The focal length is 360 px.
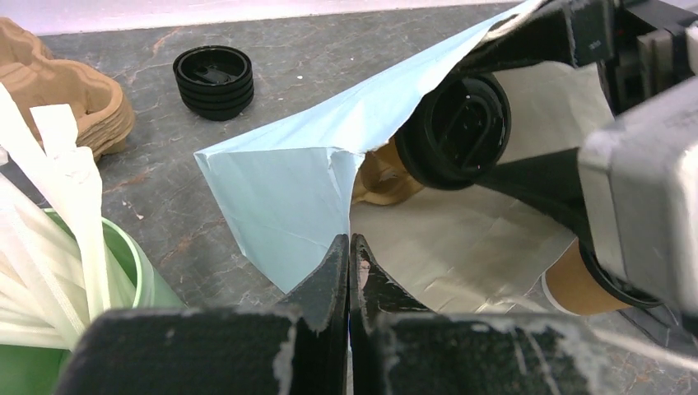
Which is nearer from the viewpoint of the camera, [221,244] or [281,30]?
[221,244]

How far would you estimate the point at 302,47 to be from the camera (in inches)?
22.16

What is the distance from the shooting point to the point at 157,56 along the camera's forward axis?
0.498 meters

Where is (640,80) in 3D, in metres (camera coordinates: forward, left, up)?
(0.136, -0.110, 0.046)

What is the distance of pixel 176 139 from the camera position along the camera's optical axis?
42.6cm

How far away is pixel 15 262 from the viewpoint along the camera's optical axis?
16.9 centimetres

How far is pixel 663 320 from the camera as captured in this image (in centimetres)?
39.2

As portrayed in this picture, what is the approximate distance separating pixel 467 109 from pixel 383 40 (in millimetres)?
446

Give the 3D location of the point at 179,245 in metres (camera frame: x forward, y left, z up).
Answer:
(0.358, 0.177, -0.047)

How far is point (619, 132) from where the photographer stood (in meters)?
0.080

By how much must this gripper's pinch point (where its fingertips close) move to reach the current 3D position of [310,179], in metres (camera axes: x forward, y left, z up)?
(0.004, 0.017, 0.027)

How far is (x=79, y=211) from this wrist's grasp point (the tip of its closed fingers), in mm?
136

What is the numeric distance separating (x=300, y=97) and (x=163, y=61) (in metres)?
0.198

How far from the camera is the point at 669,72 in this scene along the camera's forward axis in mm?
109

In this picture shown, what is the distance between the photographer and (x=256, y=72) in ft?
1.684

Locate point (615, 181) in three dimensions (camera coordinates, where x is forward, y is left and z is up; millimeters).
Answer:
(76, -57, 4)

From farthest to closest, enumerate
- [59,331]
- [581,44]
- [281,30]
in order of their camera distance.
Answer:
[281,30]
[59,331]
[581,44]

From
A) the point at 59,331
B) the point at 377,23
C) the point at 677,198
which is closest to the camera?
the point at 677,198

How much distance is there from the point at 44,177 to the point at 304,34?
0.489 meters

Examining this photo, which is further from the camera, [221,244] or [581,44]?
[221,244]

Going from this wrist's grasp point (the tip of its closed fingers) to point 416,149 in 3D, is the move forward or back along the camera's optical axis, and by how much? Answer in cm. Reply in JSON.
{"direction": "forward", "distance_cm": 6.8}

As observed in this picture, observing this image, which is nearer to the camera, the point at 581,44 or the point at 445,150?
the point at 581,44

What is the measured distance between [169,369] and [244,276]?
341mm

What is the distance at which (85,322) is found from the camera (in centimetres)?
21.3

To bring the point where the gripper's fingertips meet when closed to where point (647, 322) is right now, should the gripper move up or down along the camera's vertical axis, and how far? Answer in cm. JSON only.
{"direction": "down", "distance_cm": 12.0}

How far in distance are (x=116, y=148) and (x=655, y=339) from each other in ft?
2.081

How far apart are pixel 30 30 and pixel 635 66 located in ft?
2.236
